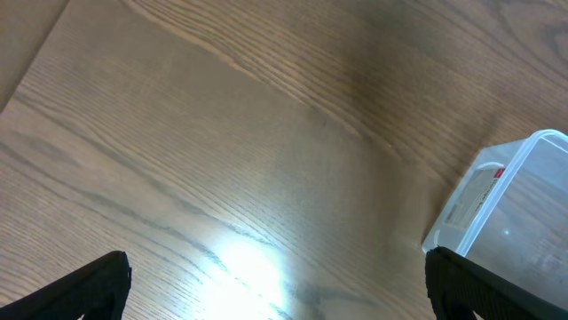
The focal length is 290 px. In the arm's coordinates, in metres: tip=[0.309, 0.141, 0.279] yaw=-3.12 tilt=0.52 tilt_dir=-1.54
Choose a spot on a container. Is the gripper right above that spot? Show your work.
Container: at (501, 222)
Spot straight below the gripper: (286, 201)
Offset right in the image: about 0.285 m
Offset up in the image: about -0.026 m
Image right, in the arm's axes = (cos(yaw), sin(yaw)) = (cos(-3.12), sin(-3.12)) = (-1.000, -0.022)
Image up, in the arm's axes = (-sin(yaw), cos(yaw)) = (0.022, -1.000)
Move = offset right * image right + offset up * image up = 0.285 * (-1.000, -0.022) + (-0.026) * (0.022, -1.000) = (-0.286, 0.020) m
Target = tip + move = (0.309, 0.141) + (-0.286, 0.020) = (0.023, 0.161) m
Distance to move = sqrt((-0.286)^2 + 0.020^2) = 0.287 m
Lined up (within 0.02 m)? 0.287 >= 0.02, so no
